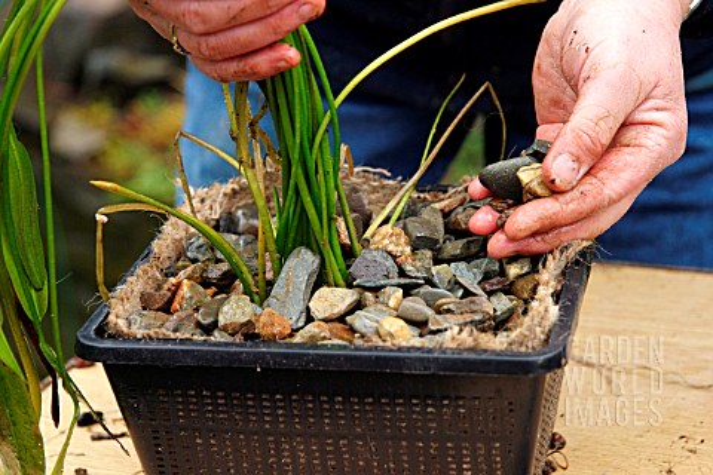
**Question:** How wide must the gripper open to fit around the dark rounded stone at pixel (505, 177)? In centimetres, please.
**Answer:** about 2.6 cm

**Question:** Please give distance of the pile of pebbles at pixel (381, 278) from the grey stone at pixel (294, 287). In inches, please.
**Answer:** about 2.0 in

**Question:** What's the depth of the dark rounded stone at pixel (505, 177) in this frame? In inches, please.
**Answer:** about 34.0 in

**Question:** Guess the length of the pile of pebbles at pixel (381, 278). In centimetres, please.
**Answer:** about 23.7 cm

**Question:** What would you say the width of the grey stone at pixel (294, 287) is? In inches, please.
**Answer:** about 0.8 in

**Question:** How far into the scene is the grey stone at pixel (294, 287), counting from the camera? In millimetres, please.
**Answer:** about 822 mm

